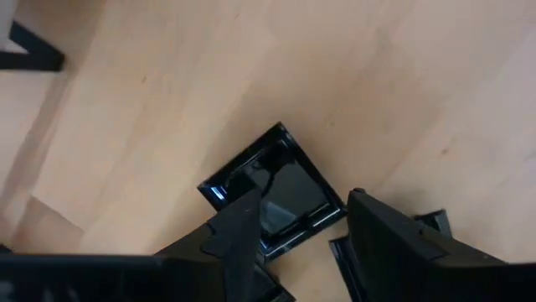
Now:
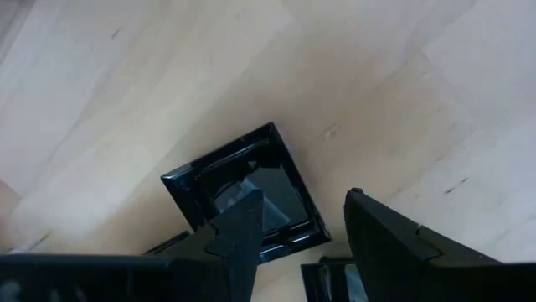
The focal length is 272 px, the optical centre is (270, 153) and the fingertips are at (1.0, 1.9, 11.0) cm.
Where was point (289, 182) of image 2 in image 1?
[306, 173]
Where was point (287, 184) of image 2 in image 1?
[305, 175]
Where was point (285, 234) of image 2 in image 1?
[305, 222]
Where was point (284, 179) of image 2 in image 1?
[301, 173]
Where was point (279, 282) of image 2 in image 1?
[315, 261]
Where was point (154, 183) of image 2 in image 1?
[192, 193]
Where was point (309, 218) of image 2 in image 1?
[327, 200]
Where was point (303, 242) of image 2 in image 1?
[325, 223]
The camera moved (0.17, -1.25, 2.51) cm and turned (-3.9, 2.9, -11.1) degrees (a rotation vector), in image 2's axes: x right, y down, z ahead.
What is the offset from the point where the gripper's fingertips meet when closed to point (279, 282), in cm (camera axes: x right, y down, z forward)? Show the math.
Same point in image 1: (315, 261)
Lens distortion: small
Corrected for the turn = (315, 261) rotated by (3.9, -2.9, 11.1) degrees = (281, 245)
Disparity in y = 245 - 282 = -37 px
Pixels from centre = 245 - 153 = 92 px
Depth = (focal length × move down - pixels from centre × move ahead) / disparity = (272 × (-1.25) - 92 × 2.51) / (-37) = (-340 - 230.92) / (-37) = -570.92 / (-37) = 15.4 cm
Right of the camera = (x - centre x) × depth / focal length = (279 - 270) × 15.4 / 272 = 0.5 cm
Down from the camera = (y - centre y) × depth / focal length = (282 - 153) × 15.4 / 272 = 7.3 cm
Offset = (right, down, depth) - fingertips = (0.5, 7.3, 15.4) - (1.0, 1.9, 11.0) = (-0.5, 5.4, 4.4) cm
Would the fingertips close on that exact spot? no
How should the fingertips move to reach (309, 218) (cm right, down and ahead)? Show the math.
Same point in image 1: (327, 200)
Lens distortion: small
Corrected for the turn = (327, 200) rotated by (3.9, -2.9, 11.1) degrees = (304, 189)
Disparity in y = 189 - 218 = -29 px
Pixels from centre = 189 - 153 = 36 px
Depth = (focal length × move down - pixels from centre × move ahead) / disparity = (272 × (-1.25) - 36 × 2.51) / (-29) = (-340 - 90.36) / (-29) = -430.36 / (-29) = 14.8 cm
Right of the camera = (x - centre x) × depth / focal length = (309 - 270) × 14.8 / 272 = 2.1 cm
Down from the camera = (y - centre y) × depth / focal length = (218 - 153) × 14.8 / 272 = 3.5 cm
Offset = (right, down, depth) - fingertips = (2.1, 3.5, 14.8) - (1.0, 1.9, 11.0) = (1.1, 1.6, 3.8) cm
Would the fingertips close on that exact spot? no
